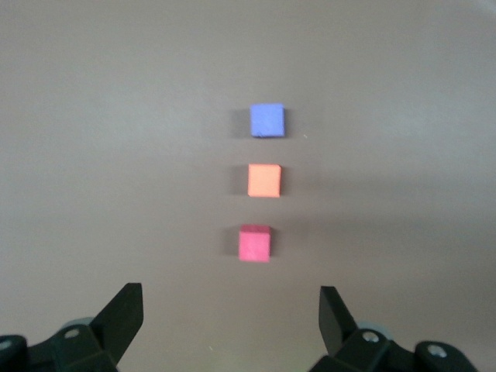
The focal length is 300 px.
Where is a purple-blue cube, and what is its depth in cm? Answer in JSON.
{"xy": [267, 115], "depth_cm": 56.8}
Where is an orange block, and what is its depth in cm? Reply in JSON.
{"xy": [264, 176], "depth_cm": 58.1}
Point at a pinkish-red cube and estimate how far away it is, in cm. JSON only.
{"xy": [253, 235], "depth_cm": 60.3}
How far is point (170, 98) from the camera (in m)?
0.625
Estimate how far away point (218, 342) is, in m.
0.701
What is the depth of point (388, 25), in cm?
59.4
